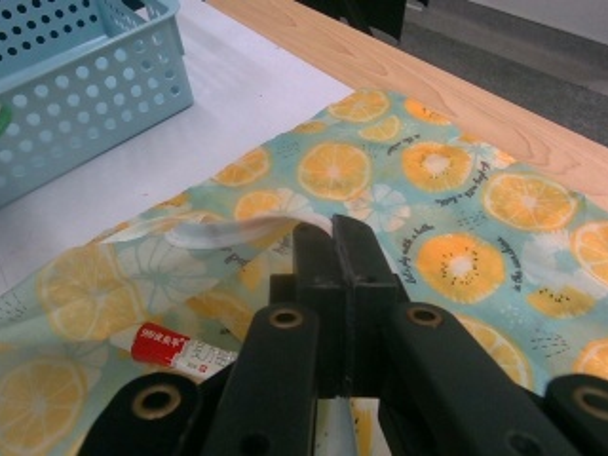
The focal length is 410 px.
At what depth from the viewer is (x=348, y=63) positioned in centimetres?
41.6

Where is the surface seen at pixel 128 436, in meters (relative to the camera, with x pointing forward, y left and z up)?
(0.051, 0.022, -0.026)

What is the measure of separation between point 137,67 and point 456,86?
274 mm

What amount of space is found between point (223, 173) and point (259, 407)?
0.849 ft

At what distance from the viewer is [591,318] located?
21.3cm

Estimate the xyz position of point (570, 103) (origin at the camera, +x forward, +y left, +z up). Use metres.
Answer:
(1.246, -0.794, 0.371)

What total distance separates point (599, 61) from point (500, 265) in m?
1.457

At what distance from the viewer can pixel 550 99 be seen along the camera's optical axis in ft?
4.138

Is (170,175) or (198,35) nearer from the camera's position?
(170,175)

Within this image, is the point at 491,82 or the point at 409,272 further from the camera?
the point at 491,82

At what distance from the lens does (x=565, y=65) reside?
4.425ft

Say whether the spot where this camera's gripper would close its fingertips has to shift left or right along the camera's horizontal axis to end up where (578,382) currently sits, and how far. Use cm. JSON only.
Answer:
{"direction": "right", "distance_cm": 3.4}

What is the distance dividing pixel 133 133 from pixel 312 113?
149 millimetres

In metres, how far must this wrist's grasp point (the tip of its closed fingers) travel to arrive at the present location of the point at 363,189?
0.176

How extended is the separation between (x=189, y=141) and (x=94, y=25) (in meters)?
0.233

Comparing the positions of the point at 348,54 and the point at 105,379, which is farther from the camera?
the point at 348,54

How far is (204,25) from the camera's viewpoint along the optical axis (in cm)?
44.8

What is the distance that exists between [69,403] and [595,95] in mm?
1521

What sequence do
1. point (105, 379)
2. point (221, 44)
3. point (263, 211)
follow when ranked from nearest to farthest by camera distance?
point (105, 379) < point (263, 211) < point (221, 44)

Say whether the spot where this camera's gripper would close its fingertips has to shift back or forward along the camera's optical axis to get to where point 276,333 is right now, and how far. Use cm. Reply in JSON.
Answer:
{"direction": "back", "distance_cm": 4.4}

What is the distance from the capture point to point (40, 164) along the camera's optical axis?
0.301 meters

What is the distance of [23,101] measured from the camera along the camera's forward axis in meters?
0.266

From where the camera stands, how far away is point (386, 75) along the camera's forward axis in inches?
15.71

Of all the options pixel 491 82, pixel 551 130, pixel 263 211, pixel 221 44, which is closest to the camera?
pixel 263 211

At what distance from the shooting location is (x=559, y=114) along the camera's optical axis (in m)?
1.222

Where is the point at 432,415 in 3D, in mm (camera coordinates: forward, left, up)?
(56, -17, -25)

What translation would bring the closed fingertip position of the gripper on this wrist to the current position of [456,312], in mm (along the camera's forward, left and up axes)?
(110, -76, -39)
